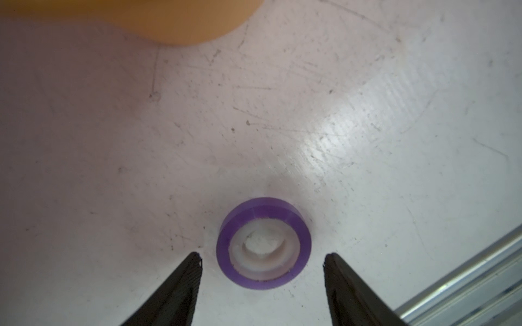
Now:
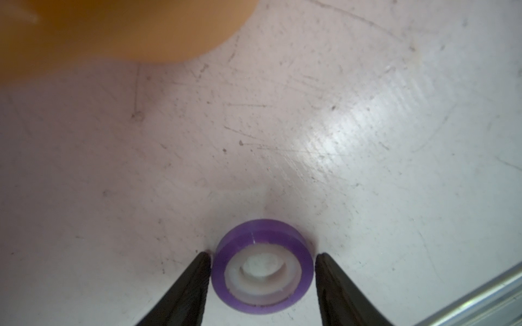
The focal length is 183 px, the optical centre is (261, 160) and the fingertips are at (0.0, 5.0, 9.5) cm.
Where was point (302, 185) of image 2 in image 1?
[303, 163]
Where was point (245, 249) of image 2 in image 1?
[247, 225]
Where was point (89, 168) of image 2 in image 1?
[107, 145]
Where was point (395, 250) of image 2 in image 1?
[387, 227]
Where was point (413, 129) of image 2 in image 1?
[401, 112]
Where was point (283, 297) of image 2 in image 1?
[283, 271]
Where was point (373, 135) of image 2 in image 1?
[365, 117]
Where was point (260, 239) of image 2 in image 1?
[261, 215]
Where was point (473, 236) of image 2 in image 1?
[457, 214]
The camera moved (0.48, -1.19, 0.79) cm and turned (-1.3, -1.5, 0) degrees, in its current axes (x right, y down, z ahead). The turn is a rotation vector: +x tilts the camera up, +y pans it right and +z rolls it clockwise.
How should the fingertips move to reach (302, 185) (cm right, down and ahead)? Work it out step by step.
In image 1: (303, 163)
Lens distortion: small
With the camera's turn undone = (303, 163) rotated by (1.3, 1.5, 0) degrees = (308, 159)
Disparity in y = 159 - 185 = -26 px
Pixels from centre = 159 - 160 = -1 px
Depth = (focal length * move down - pixels from centre * move ahead) / disparity = (183 * (-1.19) - (-1) * 0.79) / (-26) = (-217.77 - (-0.79)) / (-26) = -216.98 / (-26) = 8.3 cm
Right of the camera = (x - centre x) * depth / focal length = (302 - 261) * 8.3 / 183 = 1.9 cm
Down from the camera = (y - centre y) * depth / focal length = (185 - 160) * 8.3 / 183 = 1.1 cm
From the fingertips = (right, down, depth) - fingertips = (1.9, 1.1, 8.3) - (0.0, 5.0, 9.5) = (1.9, -3.9, -1.2) cm
If I closed now, would that point be between the fingertips? no
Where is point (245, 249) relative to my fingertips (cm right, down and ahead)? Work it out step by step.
In image 1: (247, 225)
Lens distortion: small
With the camera's turn undone = (247, 225) rotated by (1.3, 1.5, 0) degrees = (252, 220)
Disparity in y = 220 - 249 = -29 px
Pixels from centre = 220 - 160 = 60 px
Depth = (focal length * move down - pixels from centre * move ahead) / disparity = (183 * (-1.19) - 60 * 0.79) / (-29) = (-217.77 - 47.4) / (-29) = -265.17 / (-29) = 9.1 cm
Right of the camera: about -0.8 cm
Down from the camera: about 4.2 cm
From the fingertips = (right, down, depth) - fingertips = (-0.8, 4.2, 9.1) - (0.0, 5.0, 9.5) = (-0.8, -0.8, -0.4) cm
If I closed now, would that point be between the fingertips? yes
